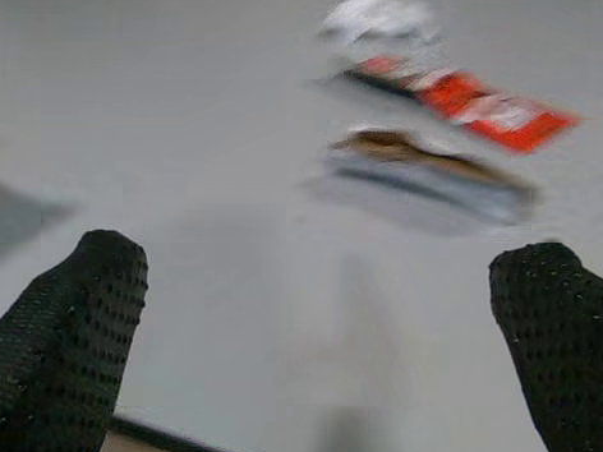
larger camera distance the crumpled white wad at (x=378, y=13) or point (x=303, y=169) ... crumpled white wad at (x=378, y=13)
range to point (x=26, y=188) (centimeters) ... 30
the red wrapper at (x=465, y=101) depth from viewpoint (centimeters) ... 32
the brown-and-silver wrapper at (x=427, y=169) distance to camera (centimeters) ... 24
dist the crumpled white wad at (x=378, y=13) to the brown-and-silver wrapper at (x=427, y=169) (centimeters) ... 25
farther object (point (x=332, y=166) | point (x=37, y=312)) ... point (x=332, y=166)
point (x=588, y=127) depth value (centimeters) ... 30
